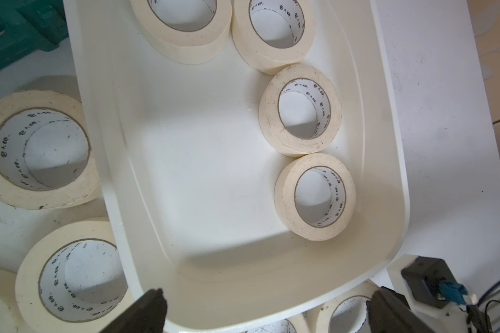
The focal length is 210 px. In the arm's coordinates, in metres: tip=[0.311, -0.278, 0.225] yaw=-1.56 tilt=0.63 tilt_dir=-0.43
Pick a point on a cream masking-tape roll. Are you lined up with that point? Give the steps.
Cream masking-tape roll: at (300, 80)
Where the gripper would land if lowered vertically: (223, 234)
Offset right in the picture ≈ 0.099 m
Offset up in the picture ≈ 0.201 m
Picture right, in the arm's axes = (cos(yaw), sin(yaw)) = (cos(-1.56), sin(-1.56)) = (0.011, -1.000)
Picture up, in the arm's axes = (-sin(yaw), cos(yaw)) = (1.000, 0.011)
Move = offset right × picture right + offset up × picture up = 0.099 × (0.011, -1.000) + 0.201 × (1.000, 0.011) = (0.202, -0.097) m
Goal = tip + move = (0.311, -0.278) + (0.202, -0.097) = (0.513, -0.375) m
Distance to move = √(0.202² + (-0.097)²) = 0.224 m
Lined up (within 0.02 m)? 0.224 ≥ 0.02, so no
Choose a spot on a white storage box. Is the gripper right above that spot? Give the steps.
White storage box: at (189, 165)
Where the gripper would land if lowered vertically: (223, 234)
Offset right in the picture ≈ -0.045 m
Offset up in the picture ≈ 0.086 m
Picture right, in the arm's axes = (cos(yaw), sin(yaw)) = (cos(-1.56), sin(-1.56)) = (0.011, -1.000)
Picture up, in the arm's axes = (-sin(yaw), cos(yaw)) = (1.000, 0.011)
Move = offset right × picture right + offset up × picture up = -0.045 × (0.011, -1.000) + 0.086 × (1.000, 0.011) = (0.086, 0.046) m
Goal = tip + move = (0.311, -0.278) + (0.086, 0.046) = (0.397, -0.232) m
Distance to move = √(0.086² + 0.046²) = 0.098 m
Lined up (within 0.02 m)? 0.098 ≥ 0.02, so no
